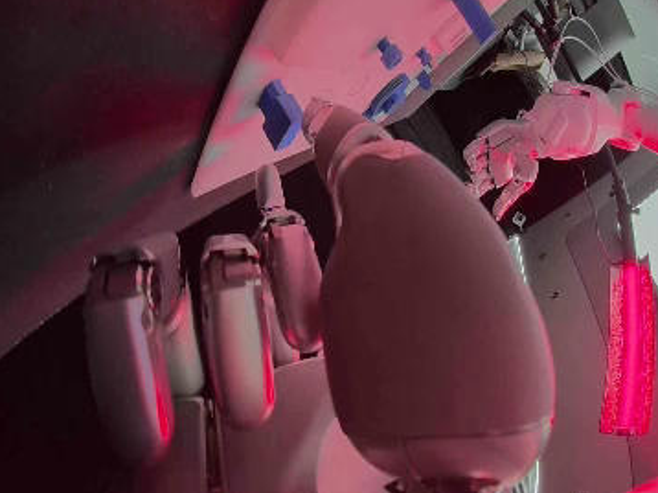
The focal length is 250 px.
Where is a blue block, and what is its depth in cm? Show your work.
Position in the image: (282, 111)
Edge pixels: (266, 88), (292, 139)
Apparent size = √((292 − 266)² + (139 − 88)²) = 57 px
Actual size ≈ 2.6 cm
Depth = focal length × actual size / apparent size = 250 × 2.6 / 57 = 11.4 cm
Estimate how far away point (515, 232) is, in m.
2.443
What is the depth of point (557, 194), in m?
2.125
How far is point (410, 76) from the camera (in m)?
0.326
